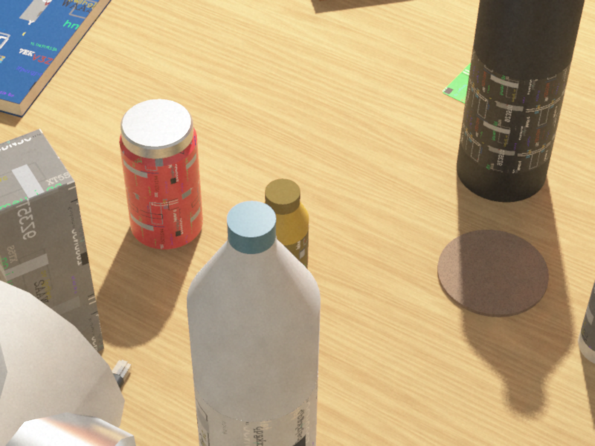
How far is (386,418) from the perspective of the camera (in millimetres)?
1049

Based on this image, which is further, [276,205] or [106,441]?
[276,205]

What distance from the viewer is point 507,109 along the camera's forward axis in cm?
112.8

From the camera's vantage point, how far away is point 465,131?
119.1cm

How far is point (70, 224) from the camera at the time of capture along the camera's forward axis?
0.969m

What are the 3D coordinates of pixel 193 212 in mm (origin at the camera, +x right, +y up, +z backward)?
(-94, 10, -1147)

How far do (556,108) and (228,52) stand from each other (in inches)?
15.05

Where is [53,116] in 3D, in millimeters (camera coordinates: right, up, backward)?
(-248, 108, -1290)

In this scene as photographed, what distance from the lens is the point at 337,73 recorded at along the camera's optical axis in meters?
1.338

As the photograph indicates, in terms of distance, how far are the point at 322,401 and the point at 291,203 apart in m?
0.167

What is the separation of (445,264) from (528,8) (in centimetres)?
24.7

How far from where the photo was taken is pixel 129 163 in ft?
3.592

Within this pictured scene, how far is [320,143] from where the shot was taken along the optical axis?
126.6 cm

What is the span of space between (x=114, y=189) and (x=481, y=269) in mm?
356

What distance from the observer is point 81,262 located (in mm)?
1004

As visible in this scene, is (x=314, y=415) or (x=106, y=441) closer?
(x=106, y=441)

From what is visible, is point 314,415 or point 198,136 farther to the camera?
point 198,136
